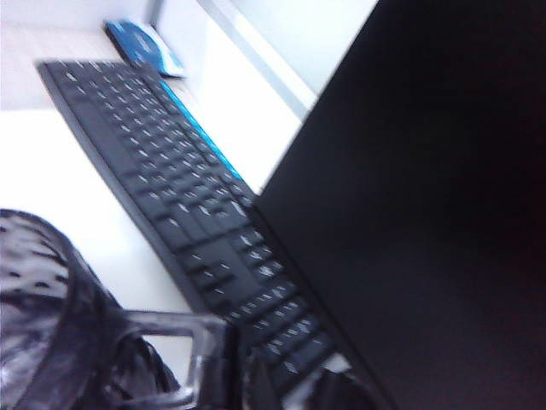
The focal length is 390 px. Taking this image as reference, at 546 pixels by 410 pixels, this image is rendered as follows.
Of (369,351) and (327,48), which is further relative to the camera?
(327,48)

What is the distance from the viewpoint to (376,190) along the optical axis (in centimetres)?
23.3

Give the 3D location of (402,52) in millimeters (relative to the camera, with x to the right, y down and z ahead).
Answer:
(66, -80, 206)

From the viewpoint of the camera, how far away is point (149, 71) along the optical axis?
520 mm

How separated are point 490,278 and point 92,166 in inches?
14.45

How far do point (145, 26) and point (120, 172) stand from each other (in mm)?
411

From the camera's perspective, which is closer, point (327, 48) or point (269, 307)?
point (269, 307)

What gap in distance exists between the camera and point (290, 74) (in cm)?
50.5

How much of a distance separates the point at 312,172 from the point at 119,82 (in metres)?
0.325

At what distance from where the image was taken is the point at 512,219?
0.182 metres

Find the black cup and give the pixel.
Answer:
(51, 316)

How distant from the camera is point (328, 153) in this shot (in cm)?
25.4

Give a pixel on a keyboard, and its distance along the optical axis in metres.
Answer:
[171,206], 0.376 metres

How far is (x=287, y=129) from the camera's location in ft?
1.711

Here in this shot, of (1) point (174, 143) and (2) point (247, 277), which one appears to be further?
(1) point (174, 143)

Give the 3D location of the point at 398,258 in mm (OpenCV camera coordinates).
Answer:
(72, 32, 231)

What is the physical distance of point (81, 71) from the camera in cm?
45.8

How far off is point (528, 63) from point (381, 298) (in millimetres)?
150

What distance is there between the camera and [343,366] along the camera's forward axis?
34.2cm
